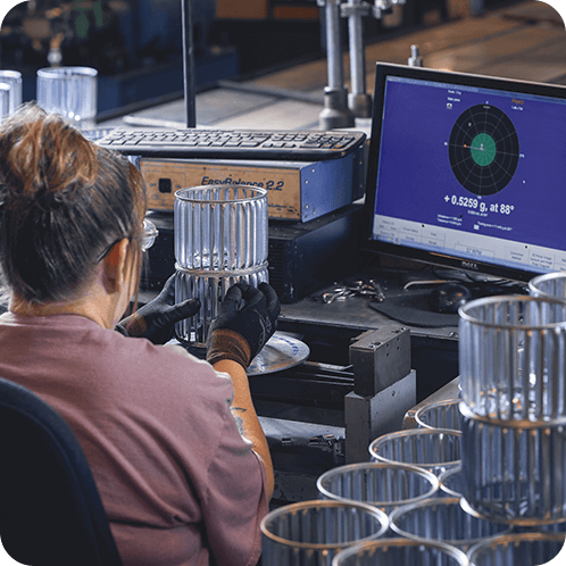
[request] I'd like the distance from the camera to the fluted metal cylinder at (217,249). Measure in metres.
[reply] 2.14 m
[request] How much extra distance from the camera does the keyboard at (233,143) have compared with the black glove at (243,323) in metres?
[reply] 0.44 m
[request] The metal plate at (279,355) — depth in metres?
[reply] 2.17 m
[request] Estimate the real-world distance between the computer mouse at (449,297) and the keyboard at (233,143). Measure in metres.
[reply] 0.47 m
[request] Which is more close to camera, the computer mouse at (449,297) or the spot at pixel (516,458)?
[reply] The spot at pixel (516,458)
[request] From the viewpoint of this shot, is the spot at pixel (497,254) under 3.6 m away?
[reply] Yes
